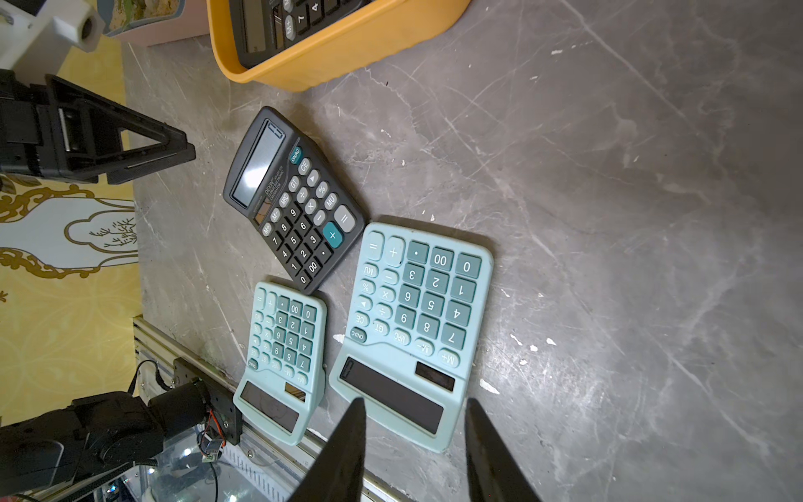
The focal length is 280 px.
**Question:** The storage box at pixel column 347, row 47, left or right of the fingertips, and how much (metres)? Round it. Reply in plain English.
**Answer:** The horizontal offset in the image from the tool tip to the storage box at pixel column 347, row 47 is 0.05 metres left.

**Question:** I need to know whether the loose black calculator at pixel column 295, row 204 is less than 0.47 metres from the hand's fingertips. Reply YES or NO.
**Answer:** YES

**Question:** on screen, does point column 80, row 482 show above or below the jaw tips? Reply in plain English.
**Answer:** Point column 80, row 482 appears below the jaw tips in the photo.

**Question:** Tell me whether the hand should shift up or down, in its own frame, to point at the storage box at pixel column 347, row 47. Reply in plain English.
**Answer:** To aim directly at the storage box at pixel column 347, row 47, the end effector must shift, in its own frame, up.

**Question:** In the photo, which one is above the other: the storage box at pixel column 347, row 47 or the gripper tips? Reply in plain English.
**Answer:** In the photo, the storage box at pixel column 347, row 47 is above the gripper tips.

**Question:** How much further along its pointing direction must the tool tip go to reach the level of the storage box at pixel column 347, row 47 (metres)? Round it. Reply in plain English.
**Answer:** Ignoring sideways offset, the storage box at pixel column 347, row 47 is ahead of the fingertips along the gripper's axis by 0.19 metres.

